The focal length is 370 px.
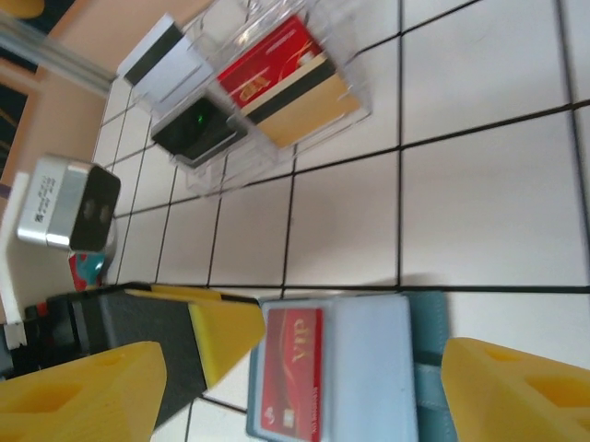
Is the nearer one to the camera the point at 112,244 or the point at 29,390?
the point at 29,390

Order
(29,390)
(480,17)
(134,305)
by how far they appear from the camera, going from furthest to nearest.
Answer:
(480,17) → (134,305) → (29,390)

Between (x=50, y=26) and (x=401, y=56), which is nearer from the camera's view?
(x=401, y=56)

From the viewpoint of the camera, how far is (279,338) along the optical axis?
0.893 ft

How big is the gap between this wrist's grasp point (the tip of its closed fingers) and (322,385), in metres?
0.164

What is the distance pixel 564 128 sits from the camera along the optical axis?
0.647 feet

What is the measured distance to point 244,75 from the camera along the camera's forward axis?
29.1 centimetres

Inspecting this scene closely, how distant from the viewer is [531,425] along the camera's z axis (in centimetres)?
5.9

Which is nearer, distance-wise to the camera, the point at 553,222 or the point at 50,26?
the point at 553,222

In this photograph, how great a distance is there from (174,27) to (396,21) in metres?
0.183

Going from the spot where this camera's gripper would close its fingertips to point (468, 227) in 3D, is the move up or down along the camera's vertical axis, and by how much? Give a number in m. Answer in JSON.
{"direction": "up", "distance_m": 0.033}

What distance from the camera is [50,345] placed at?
14.8 cm

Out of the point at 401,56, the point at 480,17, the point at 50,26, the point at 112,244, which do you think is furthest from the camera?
the point at 50,26

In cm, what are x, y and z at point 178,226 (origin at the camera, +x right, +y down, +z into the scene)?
(-13.5, 0.1, 42.3)

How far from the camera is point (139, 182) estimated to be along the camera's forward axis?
0.519 m

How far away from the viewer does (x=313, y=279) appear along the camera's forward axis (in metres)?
0.280

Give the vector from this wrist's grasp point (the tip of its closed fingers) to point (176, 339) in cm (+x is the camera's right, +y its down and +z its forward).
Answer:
(-4.9, 1.1, 5.1)

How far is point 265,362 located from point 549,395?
22.8 cm

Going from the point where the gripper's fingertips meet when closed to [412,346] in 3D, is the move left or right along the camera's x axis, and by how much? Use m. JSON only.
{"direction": "right", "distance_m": 0.066}

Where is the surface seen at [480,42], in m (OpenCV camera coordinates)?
(0.124, -0.122, 0.241)

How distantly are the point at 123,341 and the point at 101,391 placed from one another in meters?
0.078

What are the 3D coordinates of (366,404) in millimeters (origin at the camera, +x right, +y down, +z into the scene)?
(42, 105, 212)

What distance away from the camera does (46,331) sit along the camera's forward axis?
14.9cm

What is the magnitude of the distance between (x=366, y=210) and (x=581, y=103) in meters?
0.136

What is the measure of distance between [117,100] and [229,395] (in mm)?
585

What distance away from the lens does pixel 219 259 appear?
35.9 cm

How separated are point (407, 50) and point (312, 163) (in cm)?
11.4
